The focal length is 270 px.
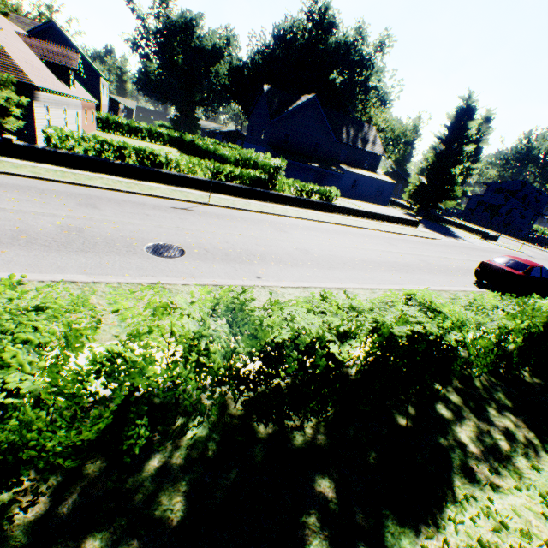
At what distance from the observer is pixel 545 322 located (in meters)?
5.63

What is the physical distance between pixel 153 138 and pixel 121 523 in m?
48.7

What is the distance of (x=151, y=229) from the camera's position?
951cm

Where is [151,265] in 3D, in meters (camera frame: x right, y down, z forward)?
(-3.26, -0.24, 7.28)

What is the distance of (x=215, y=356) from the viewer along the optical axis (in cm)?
252

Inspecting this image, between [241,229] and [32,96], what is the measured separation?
1521 centimetres

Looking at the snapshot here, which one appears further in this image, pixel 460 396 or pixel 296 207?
pixel 296 207

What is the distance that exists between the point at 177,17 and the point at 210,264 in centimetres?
8429

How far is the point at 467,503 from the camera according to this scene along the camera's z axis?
3.56 metres

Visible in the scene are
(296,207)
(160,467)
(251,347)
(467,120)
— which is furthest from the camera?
(467,120)

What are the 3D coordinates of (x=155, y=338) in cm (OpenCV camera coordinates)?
(-155, 84, 358)

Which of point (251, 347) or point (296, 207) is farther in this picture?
point (296, 207)

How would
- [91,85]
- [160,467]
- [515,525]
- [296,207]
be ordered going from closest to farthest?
[160,467] → [515,525] → [296,207] → [91,85]

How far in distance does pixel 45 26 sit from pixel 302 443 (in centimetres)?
5405

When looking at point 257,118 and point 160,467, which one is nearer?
point 160,467

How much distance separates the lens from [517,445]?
15.4ft

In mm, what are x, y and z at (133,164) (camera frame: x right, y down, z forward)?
(-8024, -6219, 15609)

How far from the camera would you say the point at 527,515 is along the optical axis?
3617mm

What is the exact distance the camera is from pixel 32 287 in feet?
16.9

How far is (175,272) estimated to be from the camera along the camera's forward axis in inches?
285

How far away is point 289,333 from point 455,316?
3.85 metres

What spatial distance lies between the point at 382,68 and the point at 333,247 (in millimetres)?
78448

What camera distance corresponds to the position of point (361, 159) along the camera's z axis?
44.0 meters
